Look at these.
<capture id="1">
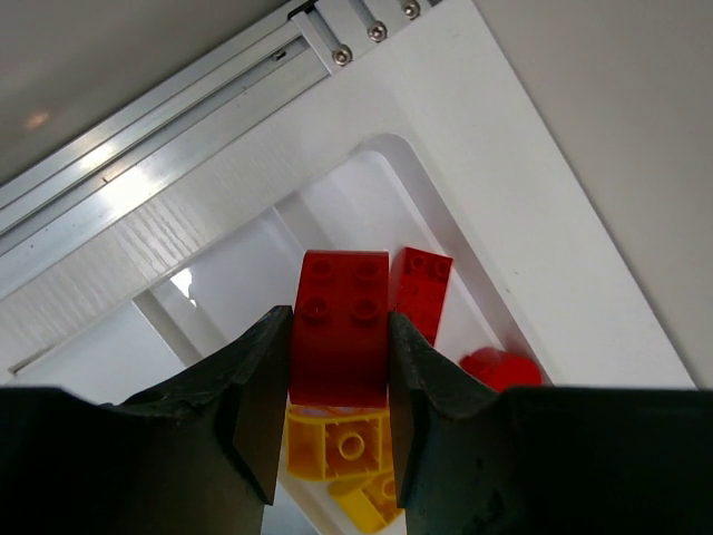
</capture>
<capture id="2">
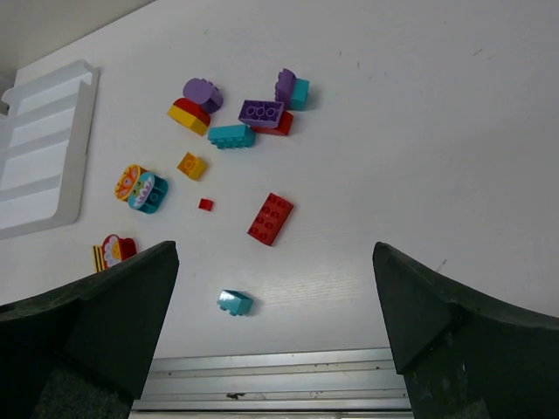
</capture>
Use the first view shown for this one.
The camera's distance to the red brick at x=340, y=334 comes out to 137 mm.
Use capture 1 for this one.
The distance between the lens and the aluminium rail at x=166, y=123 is 246 mm.
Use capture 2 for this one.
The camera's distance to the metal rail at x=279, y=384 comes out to 414 mm.
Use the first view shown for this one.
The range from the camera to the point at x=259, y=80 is 261 mm.
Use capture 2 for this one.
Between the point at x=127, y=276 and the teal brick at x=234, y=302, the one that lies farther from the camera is the teal brick at x=234, y=302.
